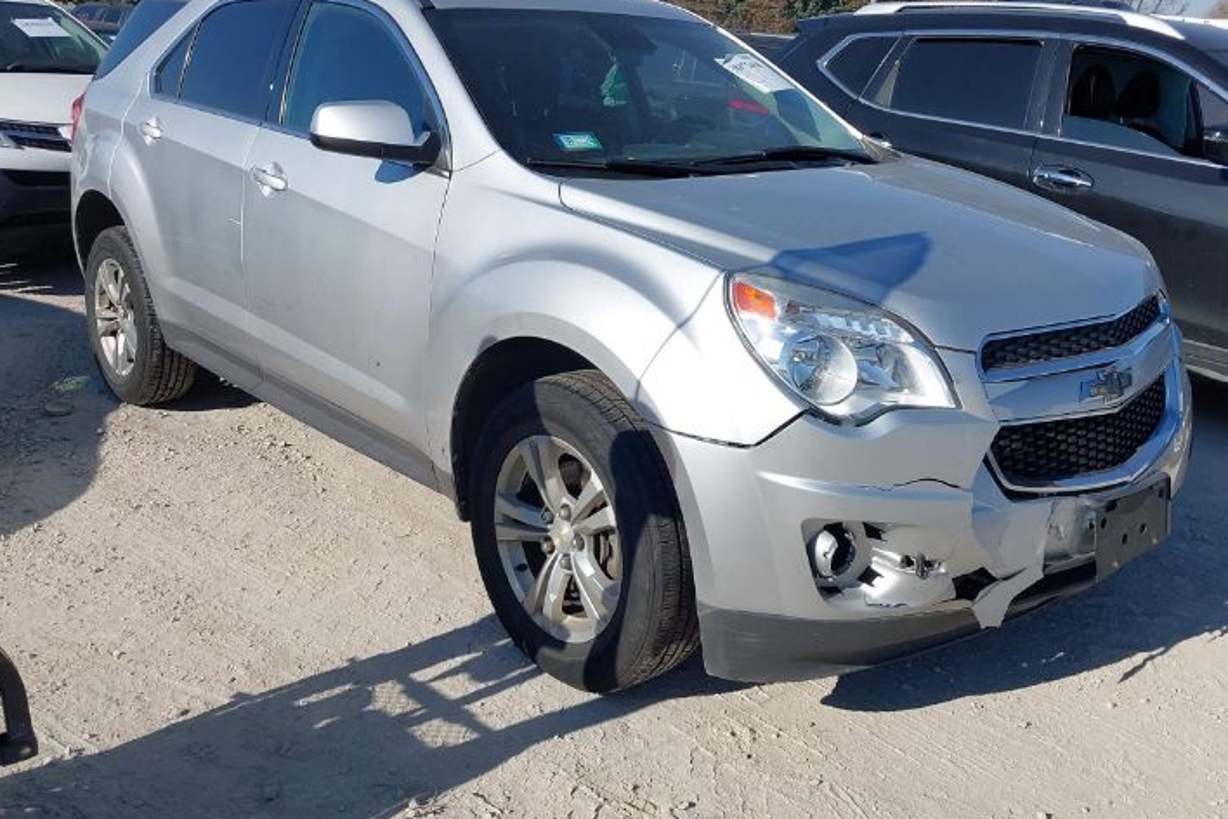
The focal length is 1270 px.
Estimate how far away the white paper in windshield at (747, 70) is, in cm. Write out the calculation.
Edges: (727, 53), (788, 89)
Real size ≈ 26.0 cm
Apparent size = √((788 - 727)² + (89 - 53)²) = 71 px
Distance from the camera = focal length × real size / apparent size = 1270 × 26.0 / 71 = 465.1 cm
